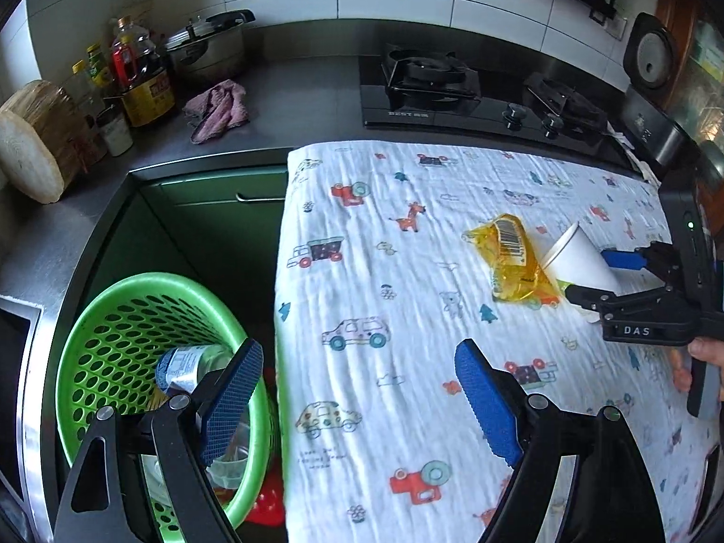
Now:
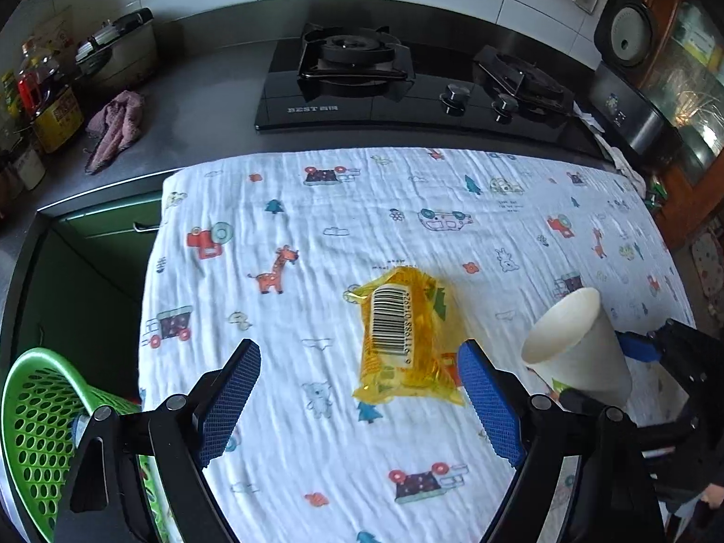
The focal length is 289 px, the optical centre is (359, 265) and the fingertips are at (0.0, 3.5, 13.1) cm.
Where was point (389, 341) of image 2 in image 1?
[512, 248]
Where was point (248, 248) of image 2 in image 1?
[385, 201]
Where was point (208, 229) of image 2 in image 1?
[349, 186]
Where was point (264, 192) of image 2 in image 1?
[389, 166]
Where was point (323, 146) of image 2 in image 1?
[424, 141]
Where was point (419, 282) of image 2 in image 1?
[519, 222]
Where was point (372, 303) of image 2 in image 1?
[496, 226]
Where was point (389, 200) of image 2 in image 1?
[481, 181]
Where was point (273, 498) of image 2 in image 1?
[416, 389]
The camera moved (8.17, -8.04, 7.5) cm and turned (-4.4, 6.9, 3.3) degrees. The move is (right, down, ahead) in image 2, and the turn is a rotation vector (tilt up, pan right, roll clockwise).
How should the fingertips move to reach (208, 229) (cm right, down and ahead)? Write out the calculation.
Match in image 1: (349, 186)
Lens distortion: too large to triangulate
Depth ≈ 23.6 cm
Right of the camera ≈ -13.8 cm
Down from the camera ≈ -3.3 cm
Offset = (right, down, depth) − fingertips = (-13.8, -3.3, 23.6) − (0.0, 3.5, 13.1) = (-13.8, -6.8, 10.5) cm
Is that point where the fingertips would close? no
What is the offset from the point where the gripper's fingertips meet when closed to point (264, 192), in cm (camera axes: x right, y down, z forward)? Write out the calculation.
Match in image 1: (389, 166)
Lens distortion: too large to triangulate
Depth ≈ 26.5 cm
Right of the camera ≈ -9.3 cm
Down from the camera ≈ -7.1 cm
Offset = (right, down, depth) − fingertips = (-9.3, -7.1, 26.5) − (0.0, 3.5, 13.1) = (-9.3, -10.6, 13.4) cm
Is that point where the fingertips would close? no
